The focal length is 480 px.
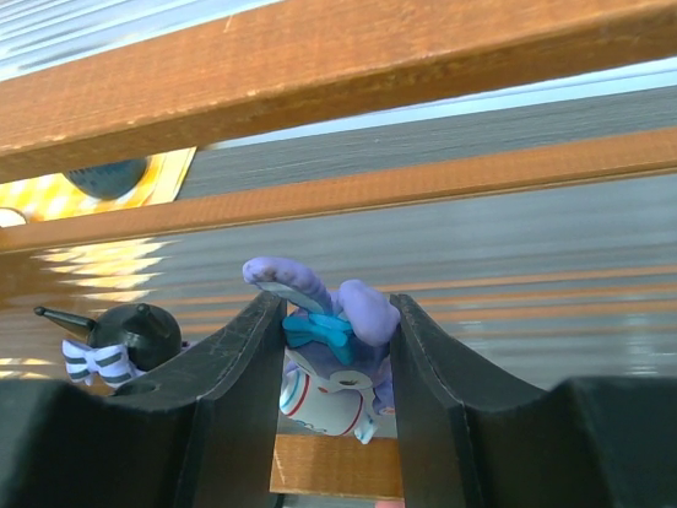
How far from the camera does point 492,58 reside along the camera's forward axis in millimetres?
59

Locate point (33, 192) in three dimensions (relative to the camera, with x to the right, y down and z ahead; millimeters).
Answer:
(-396, -80, 622)

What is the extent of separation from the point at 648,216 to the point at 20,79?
0.219 m

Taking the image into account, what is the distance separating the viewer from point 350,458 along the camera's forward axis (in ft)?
0.551

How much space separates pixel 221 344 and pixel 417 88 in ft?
0.209

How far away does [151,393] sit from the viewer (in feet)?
0.235

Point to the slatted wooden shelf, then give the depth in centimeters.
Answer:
[442,27], 6.2 centimeters

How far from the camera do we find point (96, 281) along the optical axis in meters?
0.272

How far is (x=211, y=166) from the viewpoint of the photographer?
0.541 metres

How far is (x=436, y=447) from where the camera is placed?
69 millimetres

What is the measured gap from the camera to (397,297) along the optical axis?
0.450 ft

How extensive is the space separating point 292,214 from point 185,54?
0.538 feet

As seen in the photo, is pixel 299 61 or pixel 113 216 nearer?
pixel 299 61

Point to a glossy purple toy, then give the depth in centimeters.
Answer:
(319, 291), 12.2 centimeters

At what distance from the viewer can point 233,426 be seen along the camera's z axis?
7.9cm

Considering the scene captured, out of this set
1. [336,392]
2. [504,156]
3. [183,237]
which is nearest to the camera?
[336,392]

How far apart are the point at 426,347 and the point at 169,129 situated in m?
0.063

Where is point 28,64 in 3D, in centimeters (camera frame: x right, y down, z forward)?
(-34.9, -21.3, 53.7)

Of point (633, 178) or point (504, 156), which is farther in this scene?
point (504, 156)
